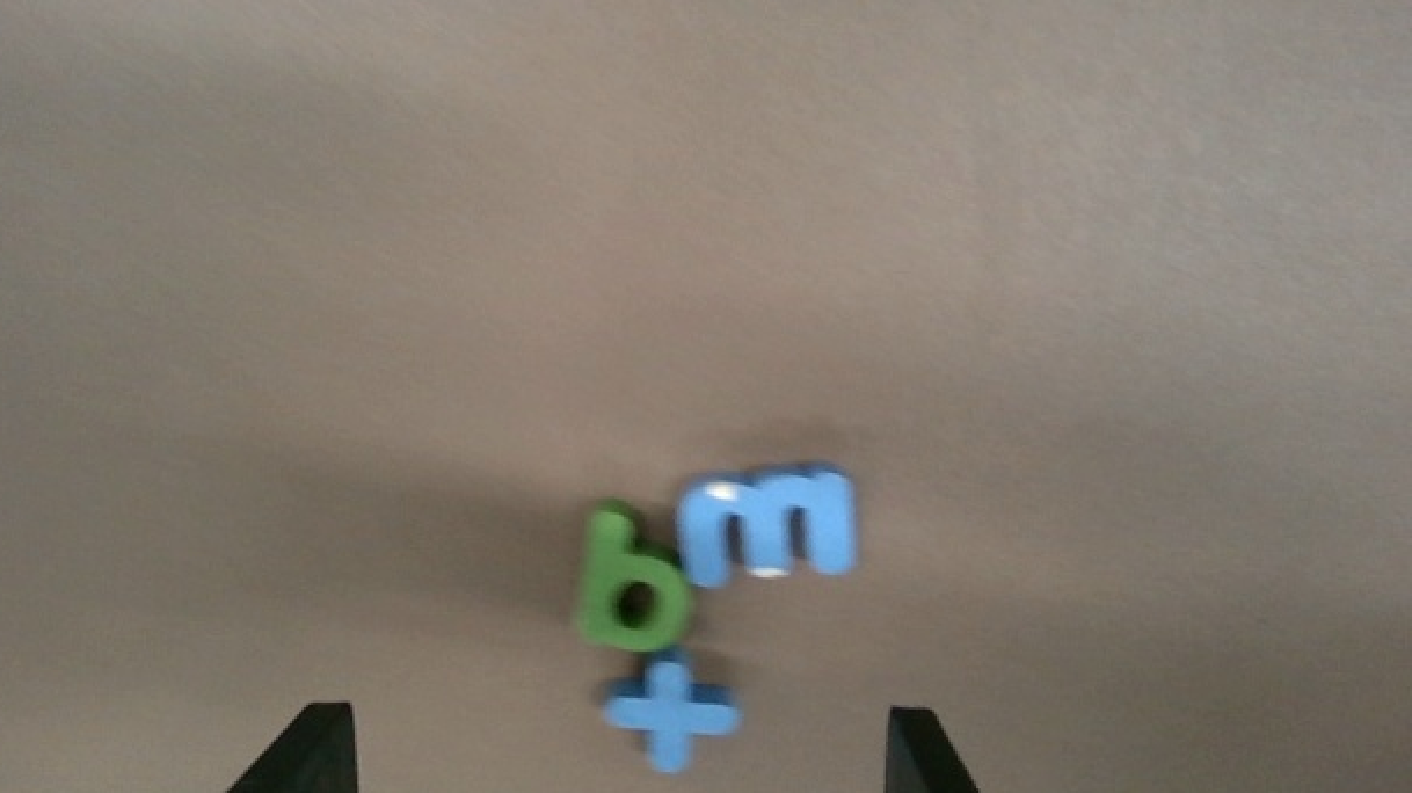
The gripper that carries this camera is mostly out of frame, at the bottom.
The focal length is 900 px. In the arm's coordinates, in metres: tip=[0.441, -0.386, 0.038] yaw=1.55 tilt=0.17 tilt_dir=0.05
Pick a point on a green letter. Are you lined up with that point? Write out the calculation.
Green letter: at (636, 594)
Where the gripper would land: (628, 653)
Gap right in the picture ≈ 0.002 m
Gap up in the picture ≈ 0.011 m
Picture right, in the arm's axes = (cos(yaw), sin(yaw)) = (cos(1.55), sin(1.55)) = (0.021, 1.000)
Picture up, in the arm's axes = (-sin(yaw), cos(yaw)) = (-1.000, 0.021)
Move = gap right · picture right + gap up · picture up = 0.002 · (0.021, 1.000) + 0.011 · (-1.000, 0.021) = (-0.011, 0.002) m
Target = tip + move = (0.441, -0.386) + (-0.011, 0.002) = (0.430, -0.384) m
Length of the move = √((-0.011)² + 0.002²) = 0.011 m
Lined up (within 0.02 m)? 0.011 < 0.02, so yes
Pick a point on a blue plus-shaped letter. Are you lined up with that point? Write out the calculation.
Blue plus-shaped letter: at (666, 708)
Where the gripper would land: (628, 653)
Gap right in the picture ≈ 0.008 m
Gap up in the picture ≈ -0.015 m
Picture right, in the arm's axes = (cos(yaw), sin(yaw)) = (cos(1.55), sin(1.55)) = (0.021, 1.000)
Picture up, in the arm's axes = (-sin(yaw), cos(yaw)) = (-1.000, 0.021)
Move = gap right · picture right + gap up · picture up = 0.008 · (0.021, 1.000) + (-0.015) · (-1.000, 0.021) = (0.015, 0.008) m
Target = tip + move = (0.441, -0.386) + (0.015, 0.008) = (0.456, -0.378) m
Length of the move = √(0.015² + 0.008²) = 0.017 m
Lined up (within 0.02 m)? 0.017 < 0.02, so yes
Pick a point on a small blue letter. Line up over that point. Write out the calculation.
Small blue letter: at (766, 499)
Where the gripper would land: (628, 653)
Gap right in the picture ≈ 0.030 m
Gap up in the picture ≈ 0.036 m
Picture right, in the arm's axes = (cos(yaw), sin(yaw)) = (cos(1.55), sin(1.55)) = (0.021, 1.000)
Picture up, in the arm's axes = (-sin(yaw), cos(yaw)) = (-1.000, 0.021)
Move = gap right · picture right + gap up · picture up = 0.030 · (0.021, 1.000) + 0.036 · (-1.000, 0.021) = (-0.035, 0.031) m
Target = tip + move = (0.441, -0.386) + (-0.035, 0.031) = (0.406, -0.355) m
Length of the move = √((-0.035)² + 0.031²) = 0.047 m
Lined up already (within 0.02 m)? 0.047 ≥ 0.02, so no
